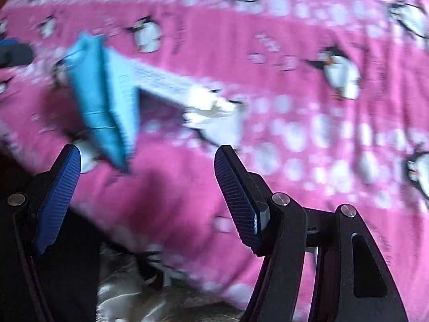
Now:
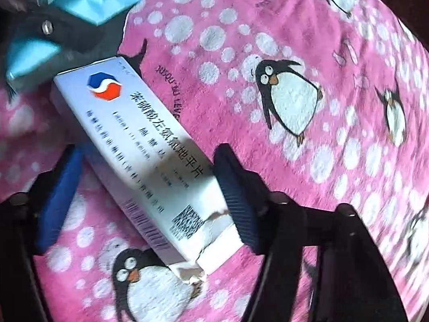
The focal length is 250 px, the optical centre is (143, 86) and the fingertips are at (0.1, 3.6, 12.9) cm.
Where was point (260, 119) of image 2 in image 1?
[227, 4]
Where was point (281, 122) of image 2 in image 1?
out of view
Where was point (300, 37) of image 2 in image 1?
out of view
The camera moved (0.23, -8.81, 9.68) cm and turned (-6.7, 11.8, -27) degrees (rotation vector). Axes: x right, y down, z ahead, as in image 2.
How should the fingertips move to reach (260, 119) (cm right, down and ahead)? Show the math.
In image 1: (227, 4)
Lens distortion: large, but it mostly cancels out here
Without the rotation = (227, 4) rotated by (6.7, -11.8, 27) degrees = (210, 12)
Disparity in y = 12 − 119 = -107 px
Pixels from centre = 12 − 86 = -74 px
Depth = (focal length × move down − pixels from centre × move ahead) / disparity = (250 × (-8.81) − (-74) × 9.68) / (-107) = (-2202.5 − (-716.32)) / (-107) = -1486.18 / (-107) = 13.9 cm
Right of the camera ≈ 7.1 cm
Down from the camera ≈ 2.0 cm
Offset = (right, down, depth) − fingertips = (7.1, 2.0, 13.9) − (0.1, 3.6, 12.9) = (7.0, -1.6, 1.0) cm
Would closing now pinch that exact spot? no
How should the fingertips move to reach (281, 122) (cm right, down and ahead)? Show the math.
In image 1: out of view, so can't triangulate
Depth ≈ 12.9 cm
Right of the camera ≈ 8.1 cm
Down from the camera ≈ 2.1 cm
Offset = (right, down, depth) − fingertips = (8.1, 2.1, 12.9) − (0.1, 3.6, 12.9) = (8.0, -1.5, 0.0) cm
Would closing now pinch that exact spot? no
